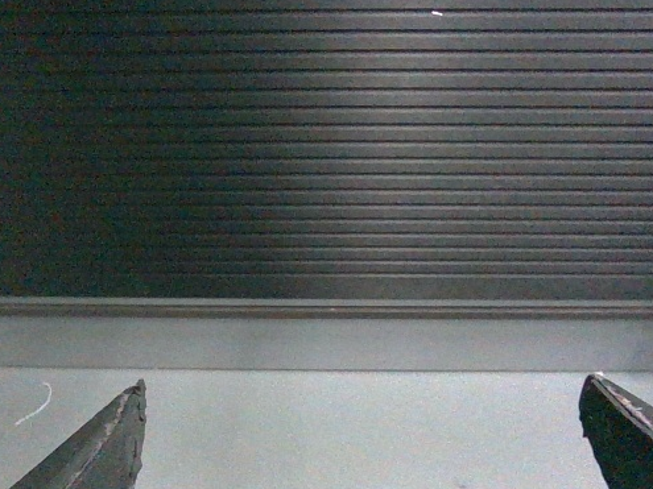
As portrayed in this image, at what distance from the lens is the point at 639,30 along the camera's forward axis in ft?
2.147

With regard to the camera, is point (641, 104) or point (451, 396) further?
point (451, 396)

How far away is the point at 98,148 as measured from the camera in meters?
0.712

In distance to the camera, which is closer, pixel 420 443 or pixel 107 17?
pixel 107 17

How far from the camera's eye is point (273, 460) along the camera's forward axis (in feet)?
2.537

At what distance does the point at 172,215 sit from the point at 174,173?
6.4 centimetres

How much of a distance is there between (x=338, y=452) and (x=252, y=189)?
0.418 meters

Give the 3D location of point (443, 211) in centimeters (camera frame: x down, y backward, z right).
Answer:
(-4.5, -75.1, 16.4)

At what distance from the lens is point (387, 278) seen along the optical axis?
2.612 ft

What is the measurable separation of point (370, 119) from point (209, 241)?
0.287 m

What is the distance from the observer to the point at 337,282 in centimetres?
80.1

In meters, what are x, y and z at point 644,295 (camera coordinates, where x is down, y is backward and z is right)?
(0.078, -0.804, 0.476)

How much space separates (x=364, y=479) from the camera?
29.44 inches

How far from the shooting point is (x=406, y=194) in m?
0.741

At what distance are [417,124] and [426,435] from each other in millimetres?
478

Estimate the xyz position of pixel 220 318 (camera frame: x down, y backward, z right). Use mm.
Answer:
(119, -840, -170)

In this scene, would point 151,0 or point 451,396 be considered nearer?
point 151,0

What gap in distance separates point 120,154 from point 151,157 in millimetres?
42

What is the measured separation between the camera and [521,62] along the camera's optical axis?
66.7 cm

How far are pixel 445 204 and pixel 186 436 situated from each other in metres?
0.531

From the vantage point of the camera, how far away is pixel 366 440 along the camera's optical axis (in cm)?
81.2
